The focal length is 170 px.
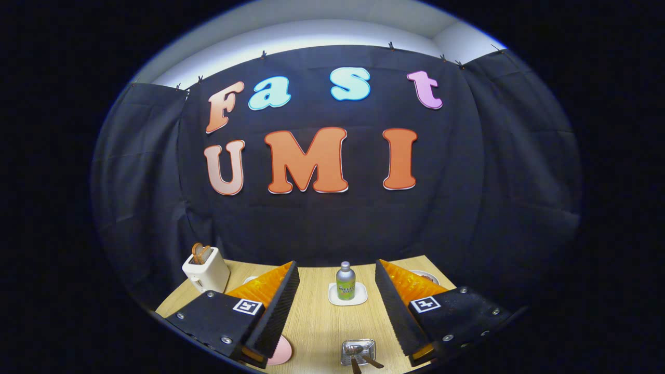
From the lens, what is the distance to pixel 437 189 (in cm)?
72.4

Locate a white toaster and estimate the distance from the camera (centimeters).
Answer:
[206, 271], 39.8 centimeters

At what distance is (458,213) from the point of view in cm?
74.3

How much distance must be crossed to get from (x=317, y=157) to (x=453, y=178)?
66.5 cm

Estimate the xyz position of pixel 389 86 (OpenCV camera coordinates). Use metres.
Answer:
(0.246, -0.584, 0.624)

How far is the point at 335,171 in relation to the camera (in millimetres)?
710

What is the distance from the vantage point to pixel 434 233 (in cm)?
77.1

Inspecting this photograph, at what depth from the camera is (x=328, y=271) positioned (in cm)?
68.8

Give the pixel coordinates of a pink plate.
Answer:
(283,351)

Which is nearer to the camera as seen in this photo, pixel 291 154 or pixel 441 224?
pixel 291 154

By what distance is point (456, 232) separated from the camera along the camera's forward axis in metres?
0.767

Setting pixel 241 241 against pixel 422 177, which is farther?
pixel 241 241

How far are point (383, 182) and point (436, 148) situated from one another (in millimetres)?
331

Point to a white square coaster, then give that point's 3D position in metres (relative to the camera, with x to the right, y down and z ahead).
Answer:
(360, 295), at (0.082, 0.408, 0.495)

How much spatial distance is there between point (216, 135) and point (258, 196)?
1.489 ft

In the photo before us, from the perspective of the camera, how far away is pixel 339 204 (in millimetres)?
745

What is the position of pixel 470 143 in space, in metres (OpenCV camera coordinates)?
(0.704, -0.310, 0.657)

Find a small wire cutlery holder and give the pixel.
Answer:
(358, 351)

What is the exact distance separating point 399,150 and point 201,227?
1.229m

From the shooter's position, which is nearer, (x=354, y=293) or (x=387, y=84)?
(x=354, y=293)

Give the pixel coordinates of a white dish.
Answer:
(427, 275)

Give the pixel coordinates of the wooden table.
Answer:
(317, 322)

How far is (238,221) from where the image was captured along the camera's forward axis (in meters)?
0.789
